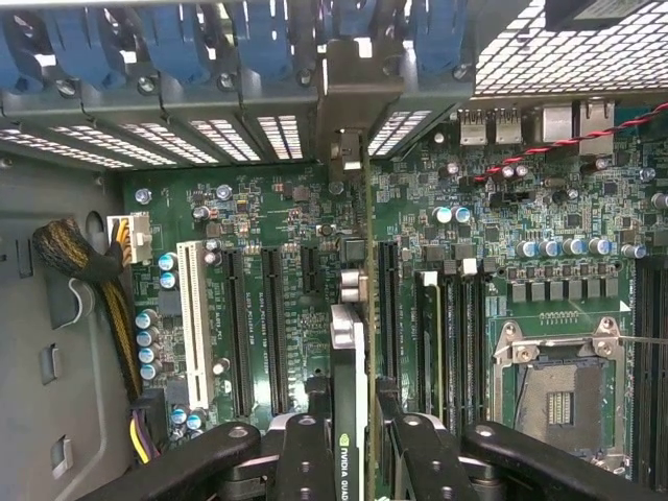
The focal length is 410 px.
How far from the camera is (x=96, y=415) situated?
0.189 meters

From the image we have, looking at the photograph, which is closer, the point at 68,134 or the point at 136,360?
the point at 68,134

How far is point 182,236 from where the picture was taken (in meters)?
0.215

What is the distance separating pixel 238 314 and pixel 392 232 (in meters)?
0.093

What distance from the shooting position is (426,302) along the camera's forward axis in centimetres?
21.8

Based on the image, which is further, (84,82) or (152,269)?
(152,269)

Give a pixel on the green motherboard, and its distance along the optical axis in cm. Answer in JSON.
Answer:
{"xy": [283, 219], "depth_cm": 21.7}

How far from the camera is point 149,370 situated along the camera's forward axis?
0.704 feet

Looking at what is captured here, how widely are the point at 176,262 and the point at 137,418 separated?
0.078 meters

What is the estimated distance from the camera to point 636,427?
0.233m

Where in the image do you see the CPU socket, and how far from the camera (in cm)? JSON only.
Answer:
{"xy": [558, 387], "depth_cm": 22.9}

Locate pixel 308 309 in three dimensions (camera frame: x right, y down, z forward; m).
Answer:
(-0.013, 0.029, 0.221)

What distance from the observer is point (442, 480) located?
0.077m

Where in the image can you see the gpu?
(350,346)

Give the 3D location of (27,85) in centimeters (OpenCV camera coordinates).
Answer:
(-7.5, -4.2, 10.0)

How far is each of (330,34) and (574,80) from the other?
11.7 centimetres

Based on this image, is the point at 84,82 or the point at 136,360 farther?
the point at 136,360

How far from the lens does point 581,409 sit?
0.755ft

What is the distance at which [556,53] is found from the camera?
0.439ft

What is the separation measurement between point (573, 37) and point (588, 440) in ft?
0.709
